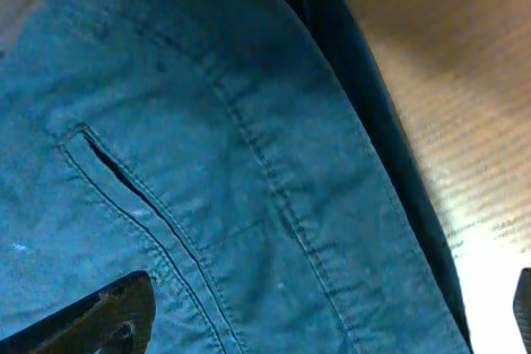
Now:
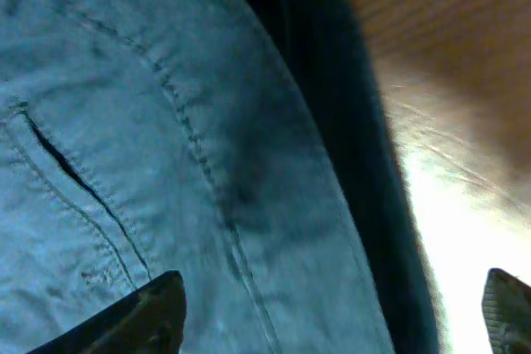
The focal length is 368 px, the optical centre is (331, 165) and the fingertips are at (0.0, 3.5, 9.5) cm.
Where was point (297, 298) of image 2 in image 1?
[345, 242]
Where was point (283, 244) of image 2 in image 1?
[328, 198]
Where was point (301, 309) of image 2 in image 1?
[348, 251]
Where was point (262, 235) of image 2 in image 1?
[309, 195]
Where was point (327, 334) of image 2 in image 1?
[372, 269]
